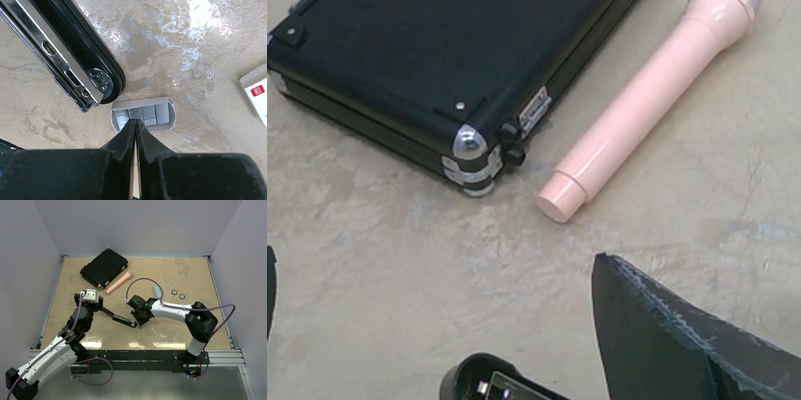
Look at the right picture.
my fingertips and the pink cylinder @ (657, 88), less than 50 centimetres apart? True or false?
True

